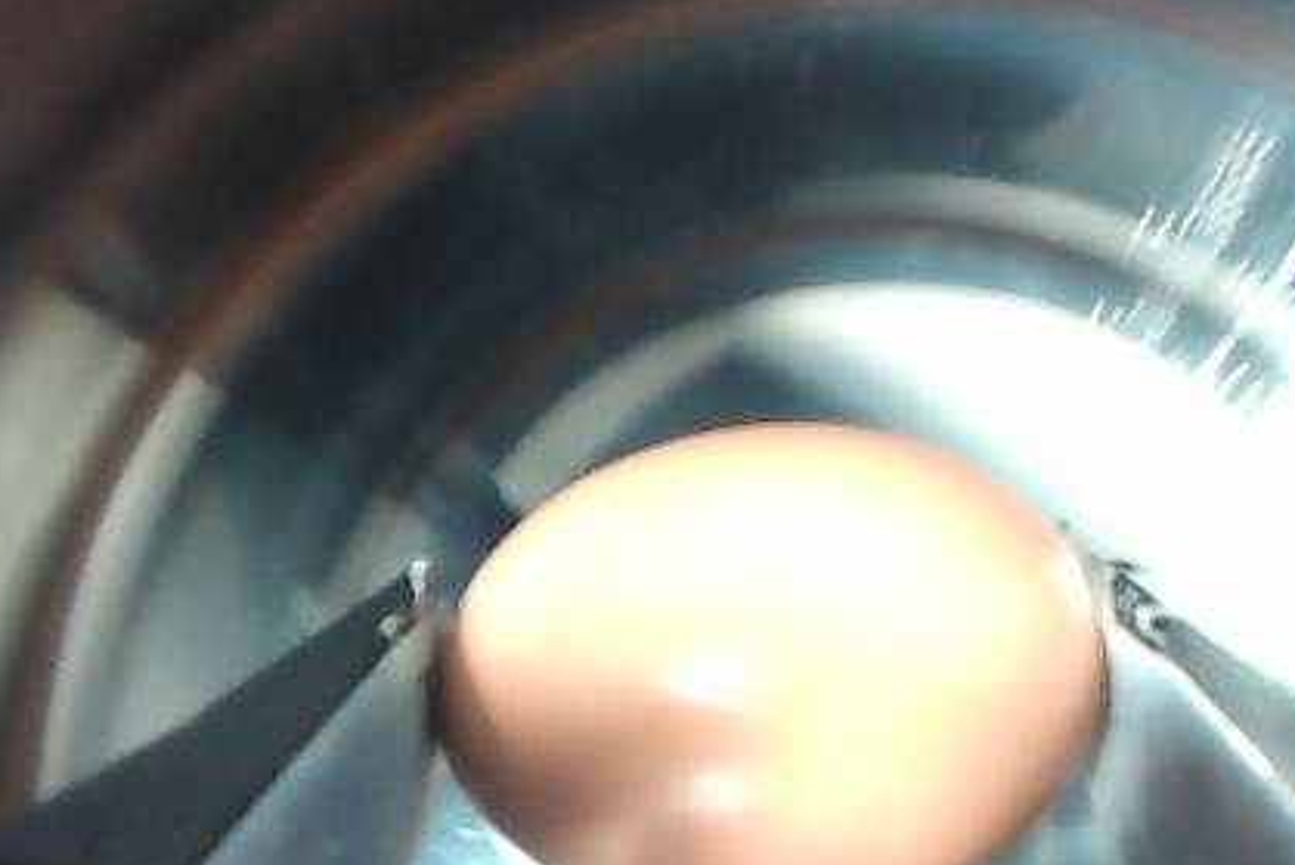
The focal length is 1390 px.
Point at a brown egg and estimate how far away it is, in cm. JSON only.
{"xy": [776, 674], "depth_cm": 10.5}
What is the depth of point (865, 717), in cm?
10.5
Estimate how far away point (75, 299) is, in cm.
14.3
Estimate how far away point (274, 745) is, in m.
0.099
